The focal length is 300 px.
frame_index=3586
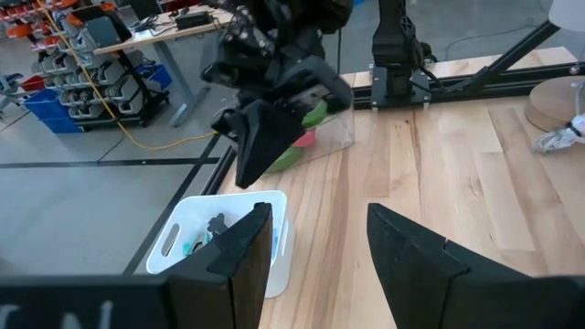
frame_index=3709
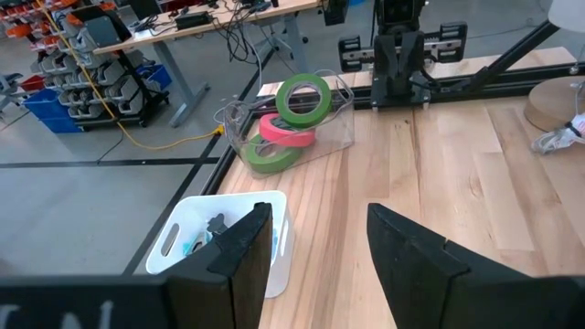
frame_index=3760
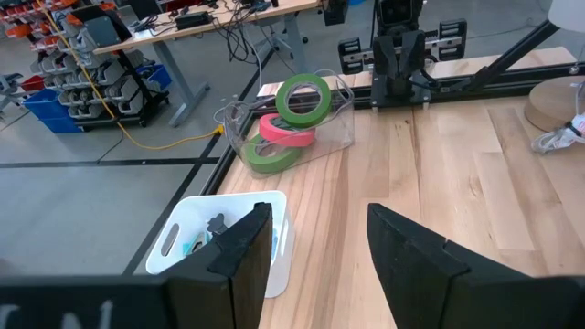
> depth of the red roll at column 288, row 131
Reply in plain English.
The camera's distance to the red roll at column 288, row 131 comes out to 60cm.
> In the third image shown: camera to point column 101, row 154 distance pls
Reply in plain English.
The depth of point column 101, row 154 is 271cm.
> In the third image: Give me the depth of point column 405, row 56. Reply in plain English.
The estimated depth of point column 405, row 56 from the camera is 41cm.
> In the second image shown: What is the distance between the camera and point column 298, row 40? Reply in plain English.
Point column 298, row 40 sits 256cm from the camera.
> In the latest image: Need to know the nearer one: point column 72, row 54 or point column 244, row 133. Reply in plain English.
Measured from the camera, the closer of point column 72, row 54 and point column 244, row 133 is point column 244, row 133.
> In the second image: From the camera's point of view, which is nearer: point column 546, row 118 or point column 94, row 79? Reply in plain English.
Weighing point column 546, row 118 against point column 94, row 79 for camera distance, the nearer is point column 546, row 118.
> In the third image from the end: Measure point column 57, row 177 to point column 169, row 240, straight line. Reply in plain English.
The distance from point column 57, row 177 to point column 169, row 240 is 285cm.
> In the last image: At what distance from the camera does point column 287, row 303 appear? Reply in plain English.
Seen from the camera, point column 287, row 303 lies at a depth of 41cm.
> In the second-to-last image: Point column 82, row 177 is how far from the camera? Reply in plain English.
Relative to the camera, point column 82, row 177 sits at a depth of 248cm.
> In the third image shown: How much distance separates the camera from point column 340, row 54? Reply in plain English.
The camera's distance to point column 340, row 54 comes out to 48cm.
